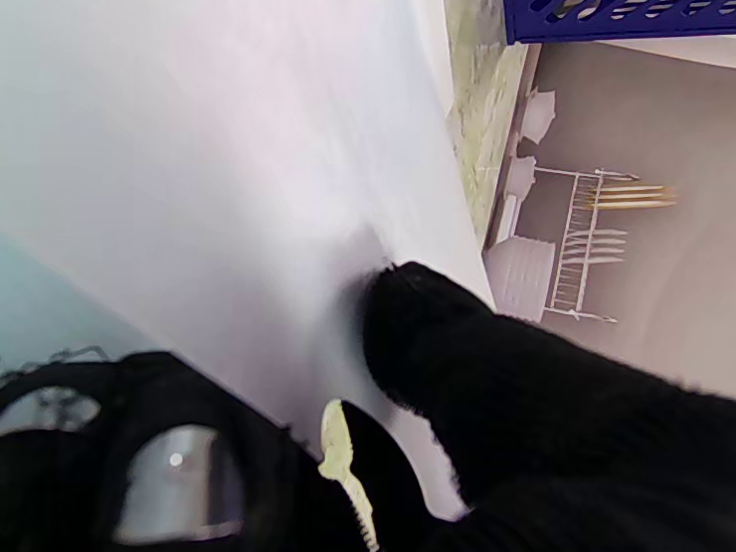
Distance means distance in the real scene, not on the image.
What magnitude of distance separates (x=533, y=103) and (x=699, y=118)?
202 mm

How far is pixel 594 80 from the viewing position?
79.5cm

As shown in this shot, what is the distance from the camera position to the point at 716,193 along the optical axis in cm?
66.7

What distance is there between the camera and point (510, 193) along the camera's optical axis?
70.6 centimetres

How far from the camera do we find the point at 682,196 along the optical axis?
2.209 feet

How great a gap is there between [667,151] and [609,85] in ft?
0.455

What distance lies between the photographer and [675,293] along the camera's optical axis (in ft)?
2.007

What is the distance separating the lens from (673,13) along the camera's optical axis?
44.2 centimetres

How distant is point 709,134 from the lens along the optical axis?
2.337ft

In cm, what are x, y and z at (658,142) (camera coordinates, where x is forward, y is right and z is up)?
(71.8, 36.0, 16.5)

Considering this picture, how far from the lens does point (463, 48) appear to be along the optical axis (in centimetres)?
35.1

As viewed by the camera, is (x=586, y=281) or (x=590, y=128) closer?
(x=586, y=281)

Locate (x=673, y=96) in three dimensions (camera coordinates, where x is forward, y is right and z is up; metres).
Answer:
(0.751, 0.394, 0.231)

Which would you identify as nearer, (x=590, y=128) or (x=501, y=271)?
(x=501, y=271)

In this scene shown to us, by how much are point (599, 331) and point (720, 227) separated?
0.187 m
